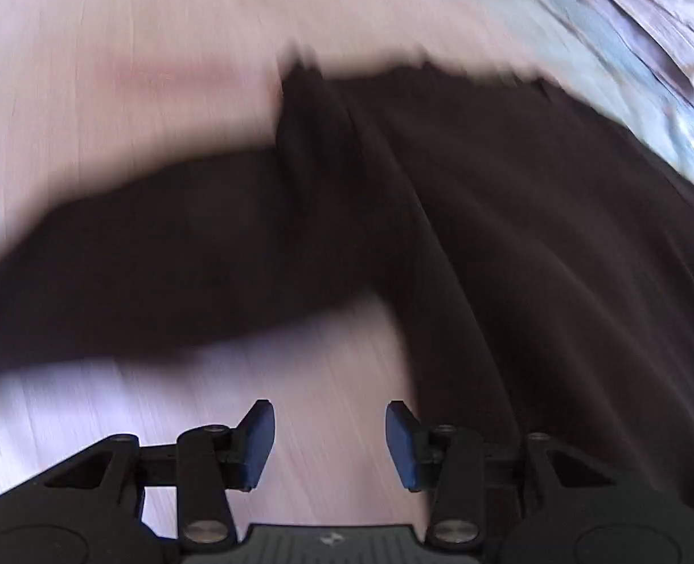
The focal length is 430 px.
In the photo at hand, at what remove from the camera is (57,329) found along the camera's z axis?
176mm

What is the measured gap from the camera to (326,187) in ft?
0.789

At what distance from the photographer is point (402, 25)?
367 mm

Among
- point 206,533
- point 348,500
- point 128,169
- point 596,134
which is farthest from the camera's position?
point 596,134

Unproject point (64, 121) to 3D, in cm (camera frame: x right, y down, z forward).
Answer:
(-20.8, -12.6, 24.5)

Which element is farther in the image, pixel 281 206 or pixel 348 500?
pixel 281 206

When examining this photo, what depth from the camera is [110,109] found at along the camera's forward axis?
25.5 centimetres

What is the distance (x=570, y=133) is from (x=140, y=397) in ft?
1.266

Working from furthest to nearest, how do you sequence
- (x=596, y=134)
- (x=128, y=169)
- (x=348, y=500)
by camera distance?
(x=596, y=134)
(x=128, y=169)
(x=348, y=500)

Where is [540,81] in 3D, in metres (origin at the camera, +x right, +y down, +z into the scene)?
(0.199, -0.212, 0.366)

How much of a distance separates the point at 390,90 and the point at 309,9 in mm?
154

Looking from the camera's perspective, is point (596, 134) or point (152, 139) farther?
point (596, 134)

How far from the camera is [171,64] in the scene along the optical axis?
286 mm

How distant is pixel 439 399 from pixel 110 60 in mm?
361

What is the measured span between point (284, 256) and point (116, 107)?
0.604ft

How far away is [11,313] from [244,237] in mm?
140

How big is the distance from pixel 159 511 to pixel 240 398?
6.6 cm

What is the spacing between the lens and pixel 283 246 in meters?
0.220

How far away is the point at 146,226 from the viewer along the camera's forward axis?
0.213 m

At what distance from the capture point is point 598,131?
34.5cm

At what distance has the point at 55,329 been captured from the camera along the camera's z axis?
0.176m

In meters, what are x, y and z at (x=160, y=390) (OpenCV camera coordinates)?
(-0.087, 0.049, 0.177)
